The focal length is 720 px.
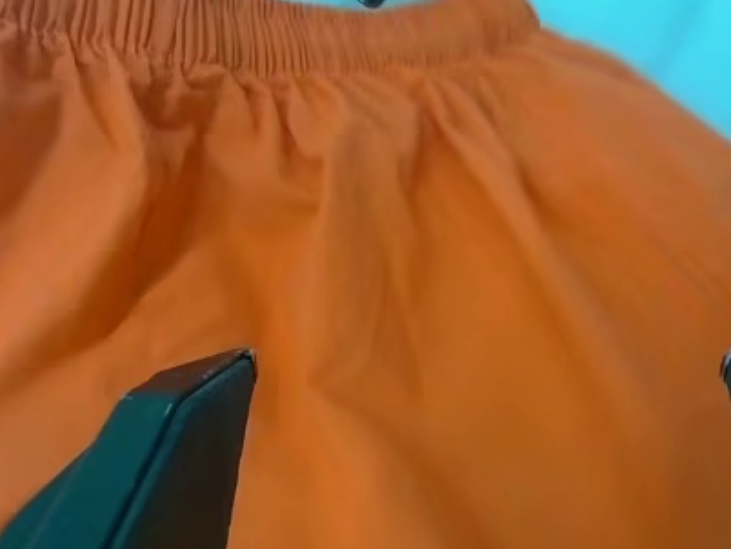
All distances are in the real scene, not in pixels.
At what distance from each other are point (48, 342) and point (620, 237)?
0.145m

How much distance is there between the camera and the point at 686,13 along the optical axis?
29.9cm

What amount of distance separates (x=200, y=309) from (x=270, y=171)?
0.045m

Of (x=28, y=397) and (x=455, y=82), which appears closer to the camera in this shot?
(x=28, y=397)

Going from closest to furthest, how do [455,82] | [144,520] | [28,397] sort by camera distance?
[144,520], [28,397], [455,82]

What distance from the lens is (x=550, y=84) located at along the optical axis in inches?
9.19

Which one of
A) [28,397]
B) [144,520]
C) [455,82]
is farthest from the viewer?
[455,82]

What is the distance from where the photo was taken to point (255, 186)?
0.194m

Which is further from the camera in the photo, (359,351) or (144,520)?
(359,351)

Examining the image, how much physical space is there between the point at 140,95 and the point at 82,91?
0.015 meters

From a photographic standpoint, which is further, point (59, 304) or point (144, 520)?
point (59, 304)

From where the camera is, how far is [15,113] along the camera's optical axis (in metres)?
0.190

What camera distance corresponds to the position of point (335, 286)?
17.8 centimetres

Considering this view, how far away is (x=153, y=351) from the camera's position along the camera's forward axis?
0.548 feet

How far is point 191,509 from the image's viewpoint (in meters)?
0.077

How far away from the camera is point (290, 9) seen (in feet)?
0.773

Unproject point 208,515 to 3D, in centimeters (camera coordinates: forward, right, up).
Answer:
(8.3, -1.8, -2.8)

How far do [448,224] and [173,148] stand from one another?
7.5 centimetres

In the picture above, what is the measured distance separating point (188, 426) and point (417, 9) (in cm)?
20.5

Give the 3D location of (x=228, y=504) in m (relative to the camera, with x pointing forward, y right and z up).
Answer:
(0.092, -0.018, -0.029)

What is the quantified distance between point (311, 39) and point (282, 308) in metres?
0.100

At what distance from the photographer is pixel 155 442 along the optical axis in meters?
0.072

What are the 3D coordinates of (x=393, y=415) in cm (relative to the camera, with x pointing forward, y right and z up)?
(16.9, 0.7, -3.3)
